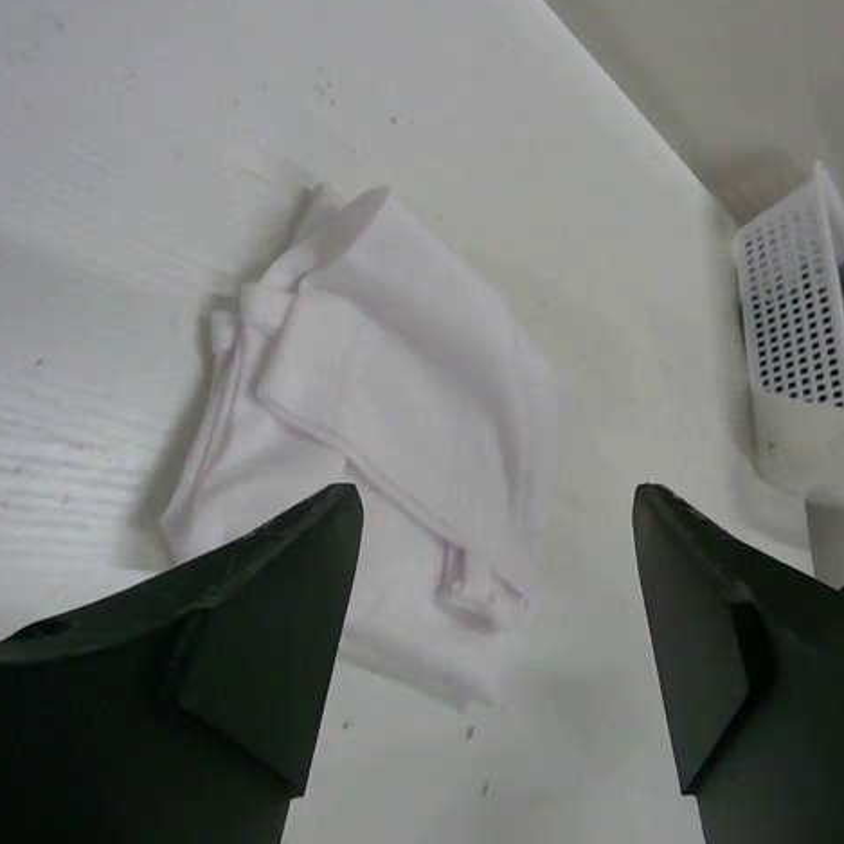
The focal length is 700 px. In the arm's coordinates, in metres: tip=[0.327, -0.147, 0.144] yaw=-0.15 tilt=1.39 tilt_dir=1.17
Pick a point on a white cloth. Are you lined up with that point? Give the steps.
White cloth: pixel (375, 368)
Going straight down, the gripper lands at: (170, 565)
Error right in the picture ≈ 0.069 m
Error up in the picture ≈ 0.093 m
Picture right, in the arm's axes = (cos(yaw), sin(yaw)) = (cos(-0.15), sin(-0.15)) = (0.989, -0.149)
Picture up, in the arm's axes = (-sin(yaw), cos(yaw)) = (0.149, 0.989)
Move = error right × picture right + error up × picture up = 0.069 × (0.989, -0.149) + 0.093 × (0.149, 0.989) = (0.082, 0.082) m
New position = tip + move = (0.327, -0.147) + (0.082, 0.082) = (0.409, -0.065) m
Length of the move = √(0.082² + 0.082²) = 0.116 m
Lined up (within 0.02 m)? 0.116 ≥ 0.02, so no
